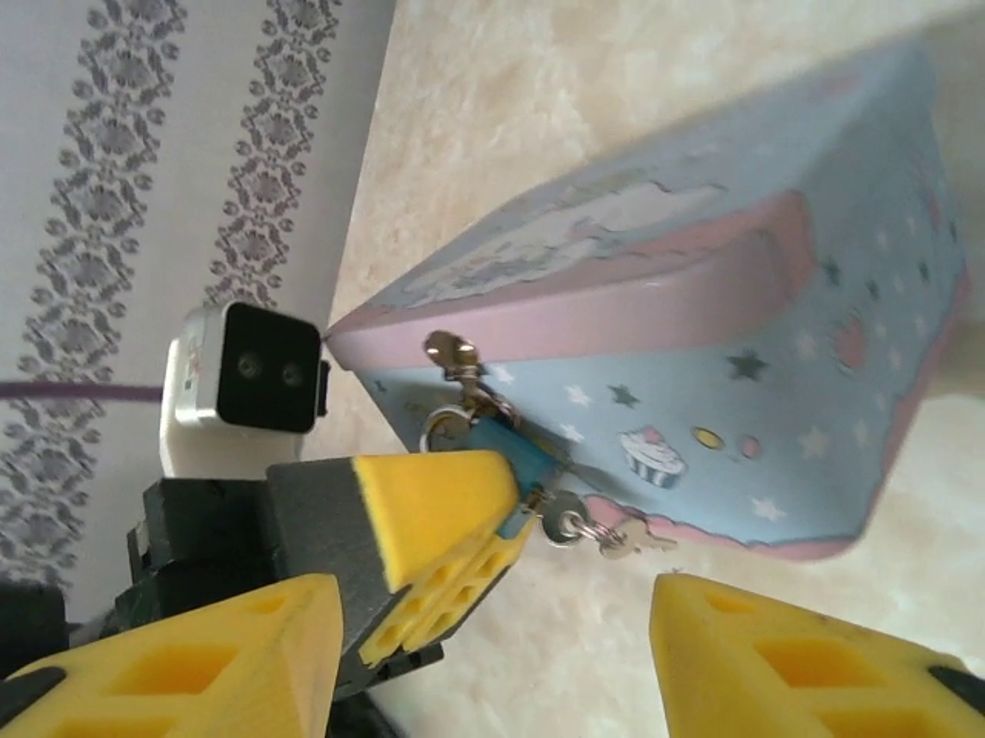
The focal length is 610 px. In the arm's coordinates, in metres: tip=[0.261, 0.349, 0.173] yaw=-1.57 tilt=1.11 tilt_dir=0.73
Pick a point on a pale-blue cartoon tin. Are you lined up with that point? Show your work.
Pale-blue cartoon tin: at (724, 386)
Going straight down, the gripper lands at: (914, 571)
Offset right in the image ~ 0.018 m, after correcting for the viewing angle (in raw pixels, the point is left of the landing spot)
Offset up in the image ~ 0.037 m
Image right, in the arm's axes = (cos(yaw), sin(yaw)) = (cos(-1.57), sin(-1.57)) = (0.001, -1.000)
Image up, in the arm's axes = (-sin(yaw), cos(yaw)) = (1.000, 0.001)
Move = offset right * image right + offset up * image up = 0.018 * (0.001, -1.000) + 0.037 * (1.000, 0.001) = (0.037, -0.018) m
New position = tip + move = (0.261, 0.349) + (0.037, -0.018) = (0.298, 0.331) m
Distance to move = sqrt(0.037**2 + (-0.018)**2) = 0.041 m
Lined up (within 0.02 m)? 0.041 >= 0.02, so no
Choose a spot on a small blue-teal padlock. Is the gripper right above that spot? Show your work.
Small blue-teal padlock: at (534, 455)
Going straight down, the gripper lands at: (914, 571)
Offset right in the image ~ -0.039 m
Offset up in the image ~ 0.032 m
Image right, in the arm's axes = (cos(yaw), sin(yaw)) = (cos(-1.57), sin(-1.57)) = (0.001, -1.000)
Image up, in the arm's axes = (-sin(yaw), cos(yaw)) = (1.000, 0.001)
Move = offset right * image right + offset up * image up = -0.039 * (0.001, -1.000) + 0.032 * (1.000, 0.001) = (0.032, 0.039) m
New position = tip + move = (0.261, 0.349) + (0.032, 0.039) = (0.293, 0.388) m
Distance to move = sqrt(0.032**2 + 0.039**2) = 0.050 m
Lined up (within 0.02 m)? 0.050 >= 0.02, so no
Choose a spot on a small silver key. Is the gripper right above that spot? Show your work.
Small silver key: at (557, 515)
Going straight down, the gripper lands at: (914, 571)
Offset right in the image ~ -0.035 m
Offset up in the image ~ 0.016 m
Image right, in the arm's axes = (cos(yaw), sin(yaw)) = (cos(-1.57), sin(-1.57)) = (0.001, -1.000)
Image up, in the arm's axes = (-sin(yaw), cos(yaw)) = (1.000, 0.001)
Move = offset right * image right + offset up * image up = -0.035 * (0.001, -1.000) + 0.016 * (1.000, 0.001) = (0.016, 0.035) m
New position = tip + move = (0.261, 0.349) + (0.016, 0.035) = (0.277, 0.384) m
Distance to move = sqrt(0.016**2 + 0.035**2) = 0.038 m
Lined up (within 0.02 m)? 0.038 >= 0.02, so no
